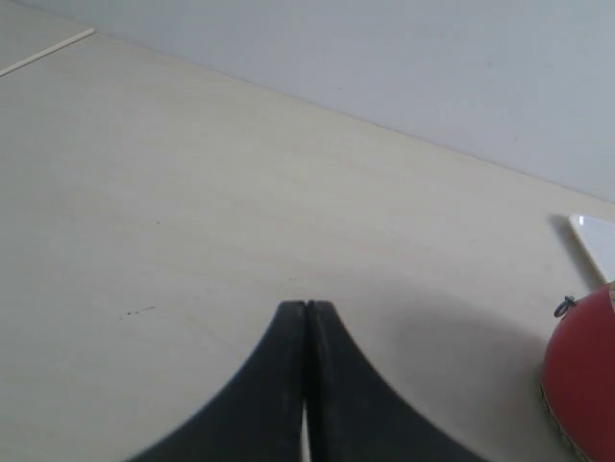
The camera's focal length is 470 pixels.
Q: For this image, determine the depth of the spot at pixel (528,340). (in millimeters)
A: Roughly 401 mm from the viewpoint.
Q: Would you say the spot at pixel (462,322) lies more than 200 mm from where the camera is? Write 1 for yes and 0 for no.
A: 1
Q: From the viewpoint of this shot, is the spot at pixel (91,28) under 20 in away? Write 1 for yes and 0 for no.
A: 0
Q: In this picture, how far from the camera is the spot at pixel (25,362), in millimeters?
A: It's 269 mm away.
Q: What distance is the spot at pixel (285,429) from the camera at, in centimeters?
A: Depth: 6.5 cm.
